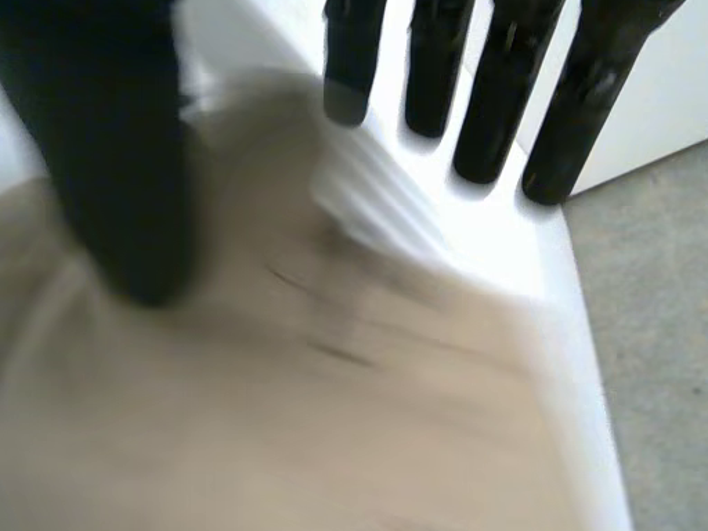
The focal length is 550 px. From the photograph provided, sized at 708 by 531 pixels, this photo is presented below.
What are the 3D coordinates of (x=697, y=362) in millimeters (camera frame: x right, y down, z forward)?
(397, 113, 629)

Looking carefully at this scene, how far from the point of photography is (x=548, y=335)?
1.897 ft

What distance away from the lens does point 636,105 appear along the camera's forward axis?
29.02 inches

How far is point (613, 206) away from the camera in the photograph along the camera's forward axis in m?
0.826

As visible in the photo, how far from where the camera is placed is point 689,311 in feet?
2.190

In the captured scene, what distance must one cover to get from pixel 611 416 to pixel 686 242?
0.257m

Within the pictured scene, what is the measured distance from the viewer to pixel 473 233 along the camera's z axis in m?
0.502

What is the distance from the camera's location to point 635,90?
721 mm

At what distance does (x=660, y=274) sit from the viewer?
0.717 m

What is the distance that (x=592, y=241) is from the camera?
0.815m

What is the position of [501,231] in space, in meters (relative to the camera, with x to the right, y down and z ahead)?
(0.155, -0.036, 0.576)

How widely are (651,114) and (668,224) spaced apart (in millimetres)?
153

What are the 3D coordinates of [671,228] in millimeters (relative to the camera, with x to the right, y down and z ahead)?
(433, -50, 744)

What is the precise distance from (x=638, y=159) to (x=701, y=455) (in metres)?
0.428

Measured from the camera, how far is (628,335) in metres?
0.700

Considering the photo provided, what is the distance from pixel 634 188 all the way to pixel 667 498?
447mm

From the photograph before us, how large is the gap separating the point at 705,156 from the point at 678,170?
0.124 ft

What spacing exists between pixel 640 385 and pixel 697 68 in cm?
40.6
